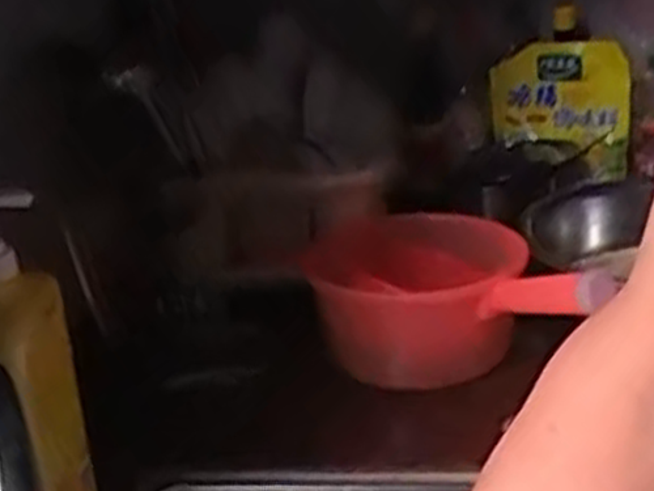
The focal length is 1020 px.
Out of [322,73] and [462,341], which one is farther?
[322,73]

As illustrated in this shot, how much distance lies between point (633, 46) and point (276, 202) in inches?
23.43

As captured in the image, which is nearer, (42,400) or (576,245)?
(42,400)

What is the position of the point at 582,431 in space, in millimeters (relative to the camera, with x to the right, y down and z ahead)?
(99, 72, 399)

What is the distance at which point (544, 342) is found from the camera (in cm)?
104.4

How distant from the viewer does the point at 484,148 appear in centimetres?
128.4

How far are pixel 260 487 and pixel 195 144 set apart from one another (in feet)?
1.65

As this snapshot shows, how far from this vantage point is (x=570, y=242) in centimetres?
107.9

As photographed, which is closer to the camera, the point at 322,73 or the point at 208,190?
the point at 208,190

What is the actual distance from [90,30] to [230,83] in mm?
293

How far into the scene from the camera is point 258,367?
3.272 feet

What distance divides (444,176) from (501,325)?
1.340ft

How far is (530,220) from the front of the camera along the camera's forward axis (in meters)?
1.07

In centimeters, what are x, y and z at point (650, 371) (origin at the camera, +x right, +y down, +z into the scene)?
(12.2, 4.8, 38.9)

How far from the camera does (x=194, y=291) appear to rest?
3.153ft

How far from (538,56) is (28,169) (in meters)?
0.66

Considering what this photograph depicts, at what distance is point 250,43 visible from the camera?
133.5cm

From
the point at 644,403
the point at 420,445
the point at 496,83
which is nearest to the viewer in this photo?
the point at 644,403

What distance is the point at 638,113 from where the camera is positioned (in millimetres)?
1311

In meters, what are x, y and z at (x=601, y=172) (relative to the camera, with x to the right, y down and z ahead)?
(0.341, -0.091, 1.275)

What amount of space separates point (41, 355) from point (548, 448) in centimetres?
39.4

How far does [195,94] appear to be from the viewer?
119.0 centimetres

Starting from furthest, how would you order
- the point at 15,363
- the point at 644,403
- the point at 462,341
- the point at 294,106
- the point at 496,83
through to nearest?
the point at 496,83 → the point at 294,106 → the point at 462,341 → the point at 15,363 → the point at 644,403
